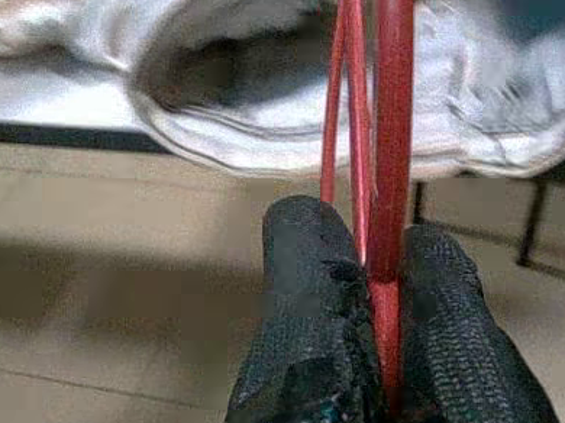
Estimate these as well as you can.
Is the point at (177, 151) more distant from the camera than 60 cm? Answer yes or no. no
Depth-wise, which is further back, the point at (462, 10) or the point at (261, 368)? the point at (462, 10)
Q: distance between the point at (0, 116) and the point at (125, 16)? approx. 9.3 cm
